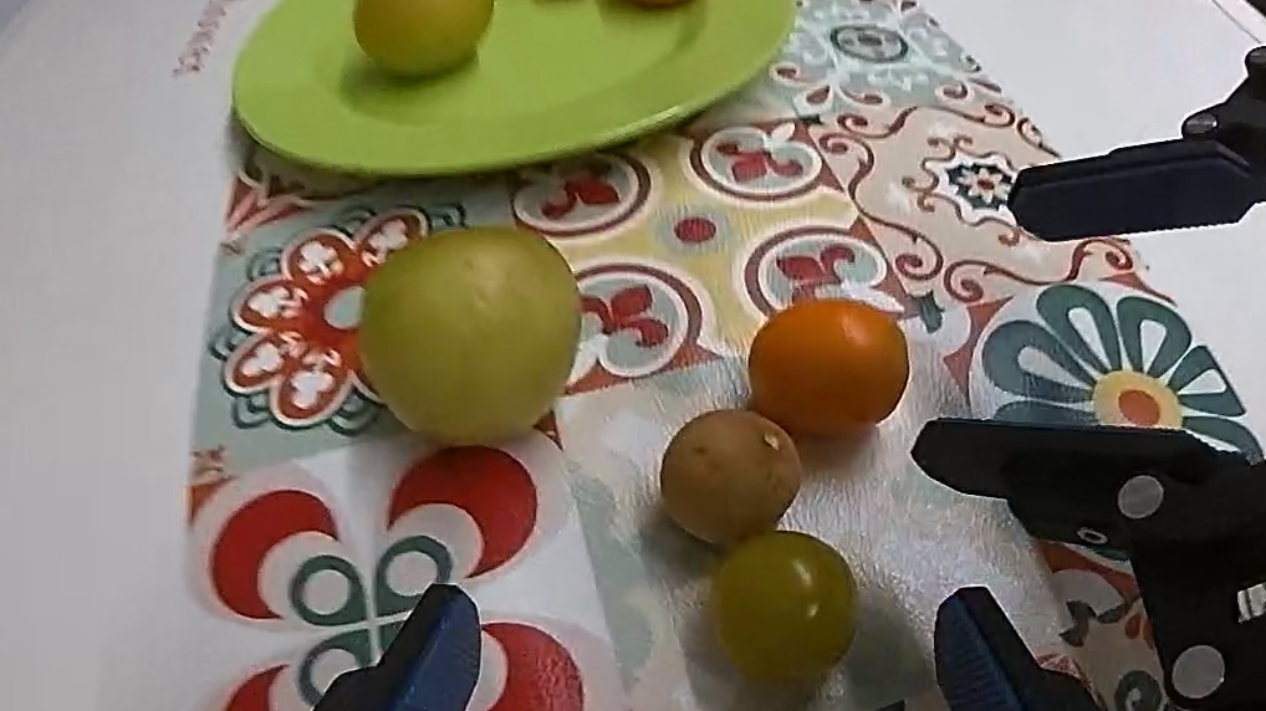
Input: Is the breadth of the small brown kiwi @ (731, 471) smaller than 6 cm?
a) No
b) Yes
Output: b
Input: Estimate how far from the lens the small brown kiwi @ (731, 471) is.
a) 9.6 cm
b) 6.4 cm
c) 14.5 cm
d) 4.2 cm
Output: c
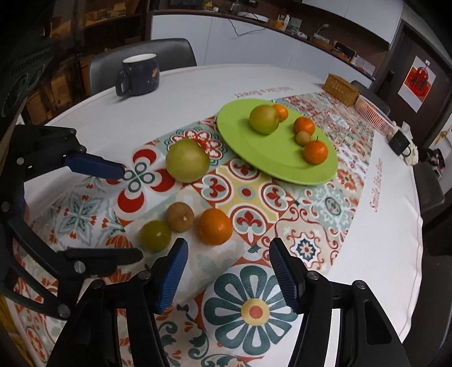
Input: Estimate how far from the lens the kiwi @ (179, 217) is.
a) 7.1 cm
b) 31.9 cm
c) 67.5 cm
d) 15.0 cm
Output: d
